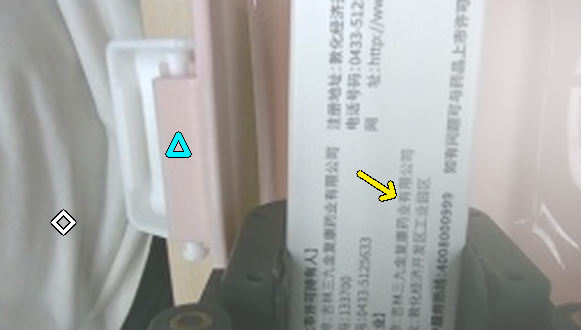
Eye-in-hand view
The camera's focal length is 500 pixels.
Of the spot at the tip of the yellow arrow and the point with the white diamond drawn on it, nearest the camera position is the spot at the tip of the yellow arrow.
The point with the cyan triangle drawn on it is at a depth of 10 cm.
